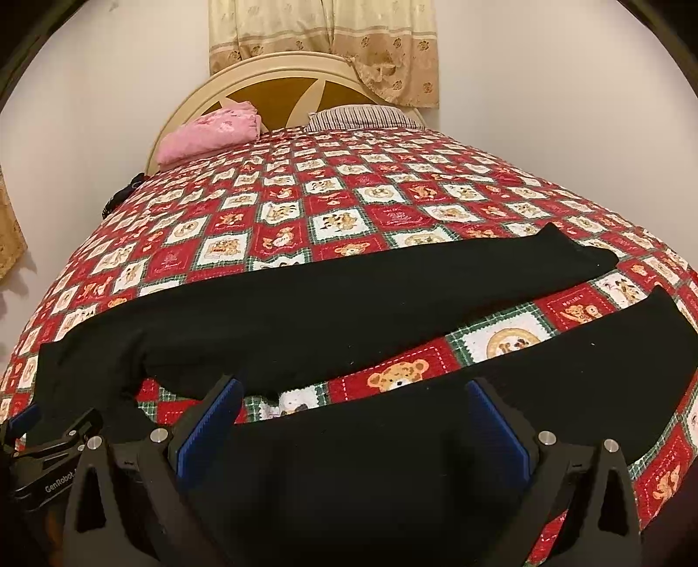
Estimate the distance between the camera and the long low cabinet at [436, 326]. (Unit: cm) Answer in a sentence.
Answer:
I can't spot any long low cabinet.
Looking at this photo, what's the depth of point [135, 293]? (Unit: cm) Answer in a sentence.
Answer:
The range from the camera to point [135, 293] is 30.1 centimetres.
How far is the red patchwork bedspread at [349, 196] from where the picture was taken? (Unit: cm) Answer in a sentence.
Answer:
The range from the camera to the red patchwork bedspread at [349, 196] is 45.5 centimetres.
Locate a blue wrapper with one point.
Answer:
I don't see any blue wrapper in this image.
I need the actual distance from point [485, 399] to point [126, 319], not the on-screen one. (Unit: cm) Answer in a sentence.
Answer:
The real-world distance between point [485, 399] and point [126, 319] is approximately 37.9 centimetres.
depth check: the pink folded cloth beyond point [343, 405]? Return a boolean.
Answer:
True
